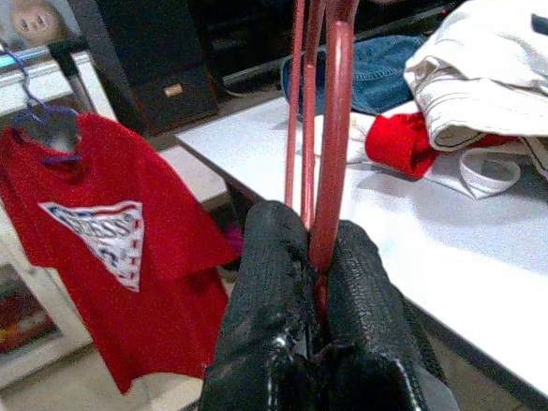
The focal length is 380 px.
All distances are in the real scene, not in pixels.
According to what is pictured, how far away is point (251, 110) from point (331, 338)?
0.648 metres

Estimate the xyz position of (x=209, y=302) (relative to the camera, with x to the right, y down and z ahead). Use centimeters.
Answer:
(-11.5, 17.3, 67.7)

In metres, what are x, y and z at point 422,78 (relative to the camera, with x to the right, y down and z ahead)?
(0.145, -0.124, 0.367)

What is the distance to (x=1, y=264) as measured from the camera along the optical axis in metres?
0.996

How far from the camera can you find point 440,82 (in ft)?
1.090

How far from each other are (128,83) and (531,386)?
976 millimetres

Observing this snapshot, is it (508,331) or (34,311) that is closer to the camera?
(508,331)

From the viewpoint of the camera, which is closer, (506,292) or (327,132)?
(327,132)

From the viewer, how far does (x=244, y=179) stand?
456mm

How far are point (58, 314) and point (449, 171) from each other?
109.1cm

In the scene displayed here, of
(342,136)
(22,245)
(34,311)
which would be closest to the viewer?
(342,136)

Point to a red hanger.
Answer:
(333,119)

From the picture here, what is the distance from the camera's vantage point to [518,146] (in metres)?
0.291

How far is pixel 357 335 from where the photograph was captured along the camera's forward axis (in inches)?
2.38

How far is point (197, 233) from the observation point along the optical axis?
561mm

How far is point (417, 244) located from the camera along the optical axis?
0.289 meters

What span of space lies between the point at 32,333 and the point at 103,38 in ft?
2.778

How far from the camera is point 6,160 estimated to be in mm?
604
